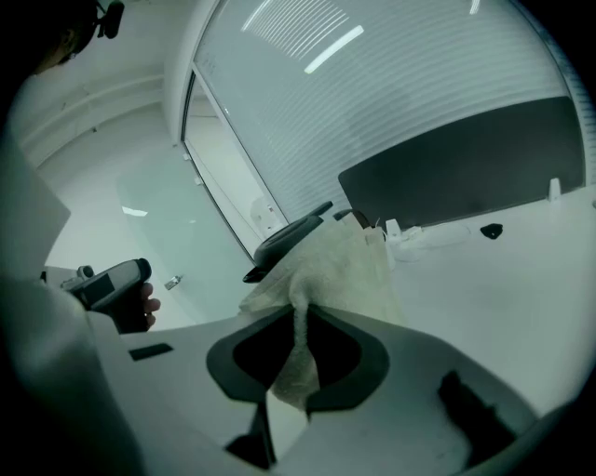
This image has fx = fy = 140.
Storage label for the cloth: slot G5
Prompt: Give the depth of the point @ <287, 243> relative to the camera. Answer in inches.
Response: 5 inches

Prompt: how much further back is the surface at <188, 322> compared to the surface at <316, 310>
Answer in inches.
Response: 37 inches

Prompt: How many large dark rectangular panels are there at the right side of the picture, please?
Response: There is one large dark panel there.

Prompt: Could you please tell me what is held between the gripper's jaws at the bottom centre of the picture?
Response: It is a piece of pale, soft-looking cloth.

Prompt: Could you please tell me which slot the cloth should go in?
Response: The cloth should go in slot G5.

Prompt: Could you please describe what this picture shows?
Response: A fisheye wrist-level view shows a gripper holding a pale cloth near a white surface, with a dark panel, a large glass pane with blinds and part of a person around it.

